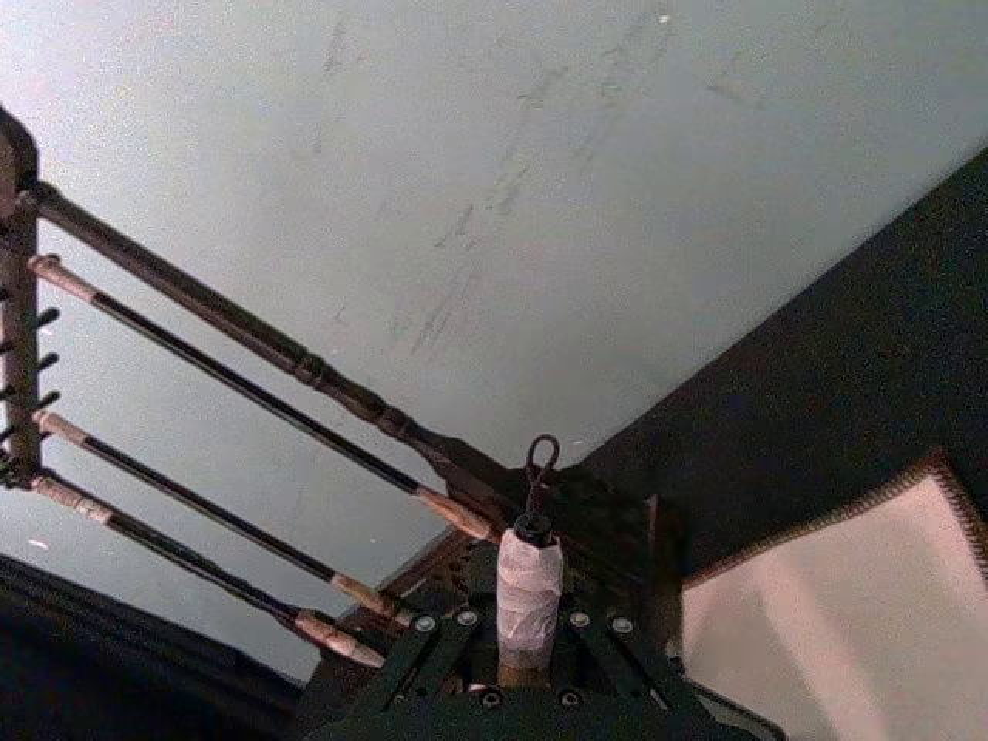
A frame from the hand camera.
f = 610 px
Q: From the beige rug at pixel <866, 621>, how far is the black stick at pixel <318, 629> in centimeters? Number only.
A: 33
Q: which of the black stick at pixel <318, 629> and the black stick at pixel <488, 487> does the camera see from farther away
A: black stick at pixel <318, 629>
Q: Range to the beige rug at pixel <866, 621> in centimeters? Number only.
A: 20
